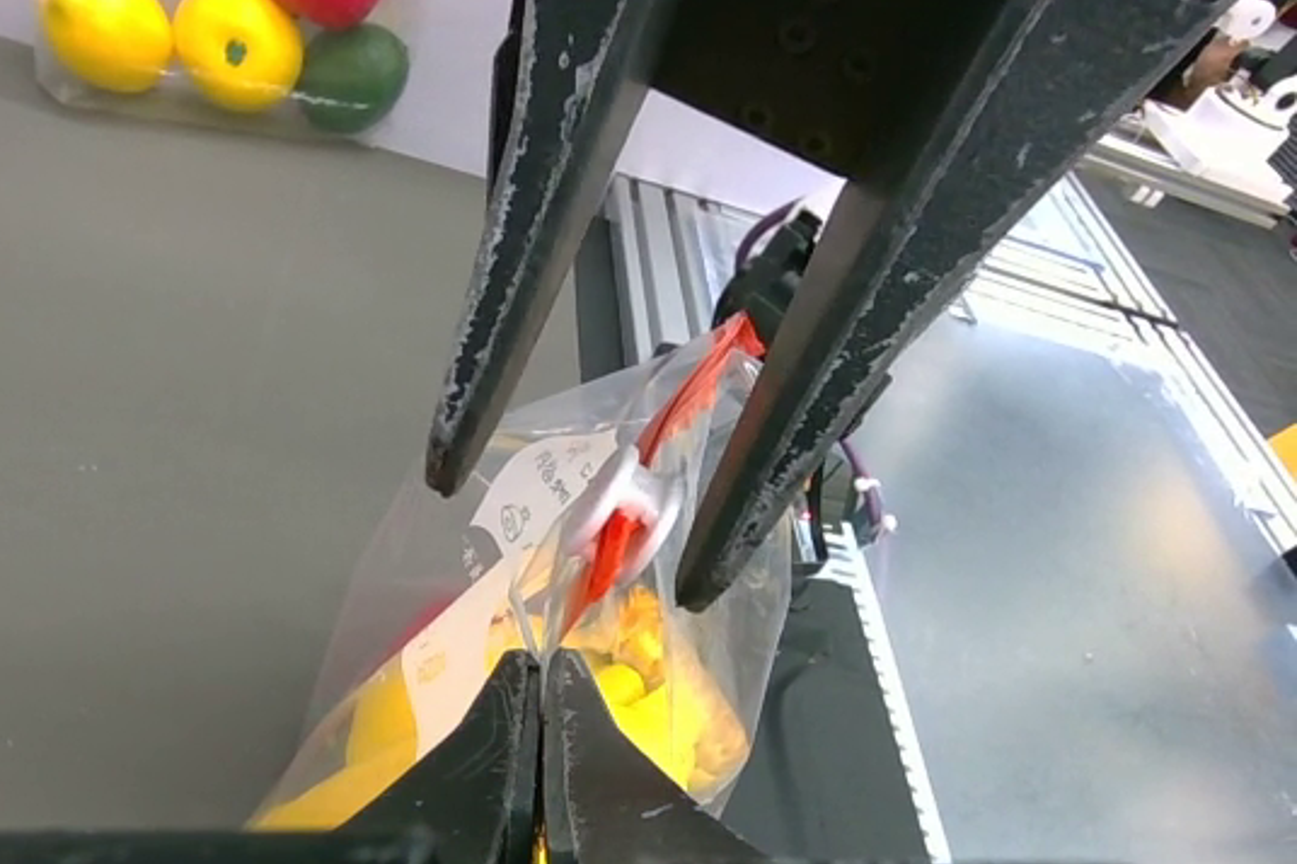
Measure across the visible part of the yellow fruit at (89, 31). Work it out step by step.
Physical size ≈ 7.0 cm
Edges: (44, 31), (170, 31)
Apparent size = 170 − 44 = 126 px
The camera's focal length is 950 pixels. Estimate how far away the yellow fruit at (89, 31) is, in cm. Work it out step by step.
Distance from the camera = focal length × physical size ÷ apparent size = 950 × 7.0 ÷ 126 = 52.8 cm
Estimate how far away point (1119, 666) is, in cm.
55.9
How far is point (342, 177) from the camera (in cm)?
62.6
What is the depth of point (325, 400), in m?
0.49
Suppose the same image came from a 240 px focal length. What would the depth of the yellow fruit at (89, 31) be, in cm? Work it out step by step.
Distance from the camera = focal length × physical size ÷ apparent size = 240 × 7.0 ÷ 126 = 13.3 cm
